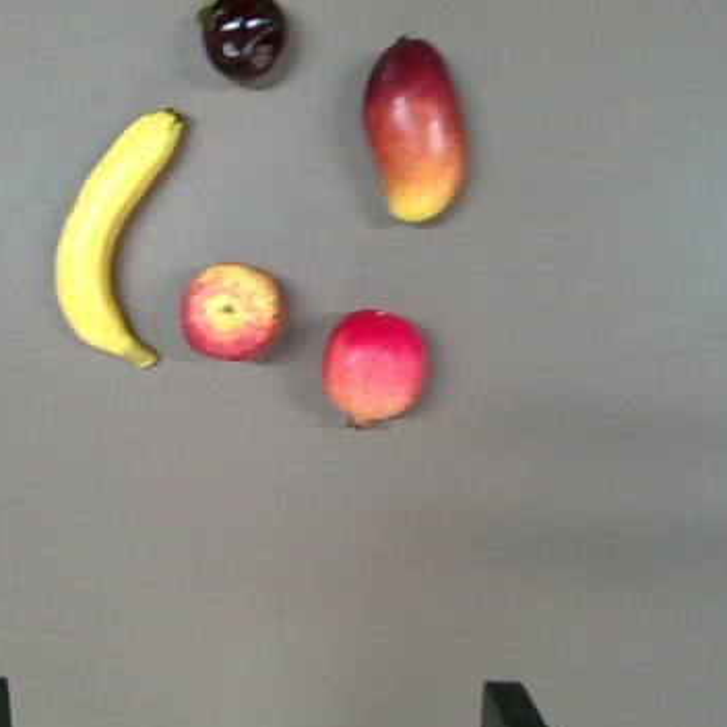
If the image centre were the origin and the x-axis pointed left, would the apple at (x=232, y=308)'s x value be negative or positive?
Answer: positive
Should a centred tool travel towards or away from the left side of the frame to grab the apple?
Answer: towards
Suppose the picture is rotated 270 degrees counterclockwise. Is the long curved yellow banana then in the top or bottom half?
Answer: top
